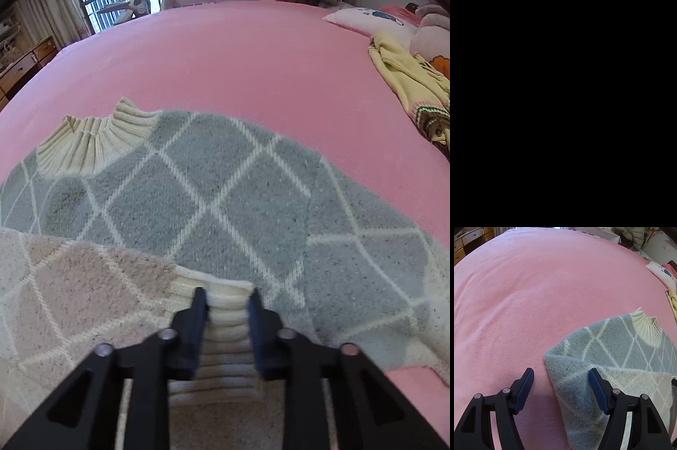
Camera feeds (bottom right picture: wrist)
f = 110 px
### Give me the range from the camera to the pink bedspread near <526, 304>.
0.163 m

### Depth to the surface at <641, 334>, please.
0.186 m

### At what distance from the camera does the surface at <603, 298> appear?
0.207 m

### What's the distance from my viewpoint to the surface at <621, 347>?
0.162 m

### Need to know the nearer one: the surface at <515, 349> or the surface at <567, 415>.
The surface at <567, 415>

### How far back from the lens is the surface at <543, 365>?
0.134 m

### Under 0.06 m from the camera, the surface at <477, 291>? (Y/N)
N

